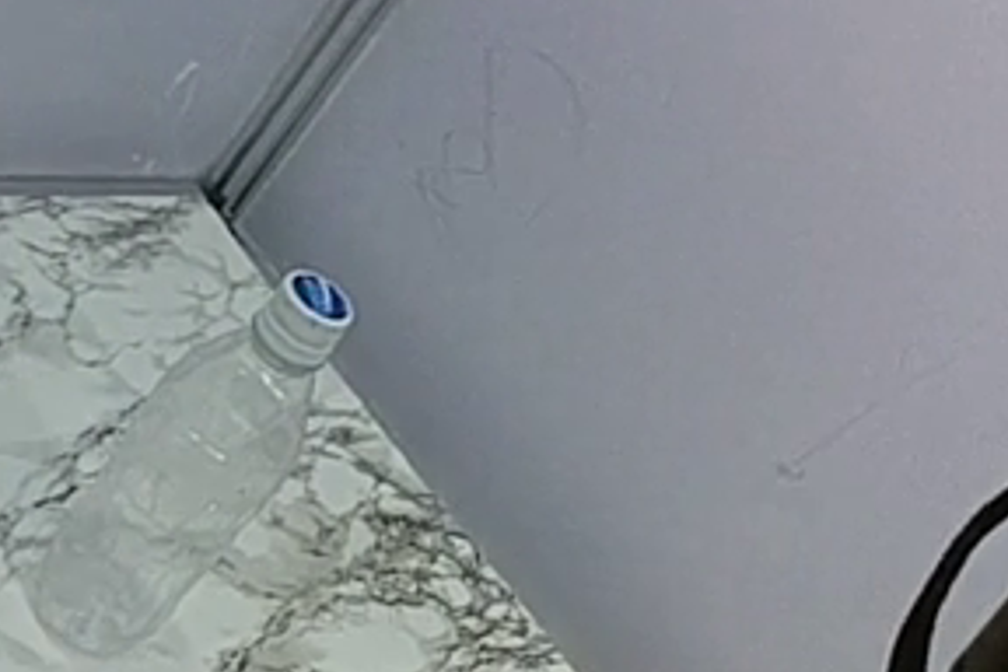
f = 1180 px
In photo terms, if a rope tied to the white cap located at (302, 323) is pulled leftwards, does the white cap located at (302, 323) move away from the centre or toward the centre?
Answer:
Away from the centre
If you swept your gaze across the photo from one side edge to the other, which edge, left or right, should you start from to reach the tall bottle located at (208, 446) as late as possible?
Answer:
Right
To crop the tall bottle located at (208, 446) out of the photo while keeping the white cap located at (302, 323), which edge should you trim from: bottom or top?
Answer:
Bottom
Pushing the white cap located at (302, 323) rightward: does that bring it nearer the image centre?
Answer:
Yes
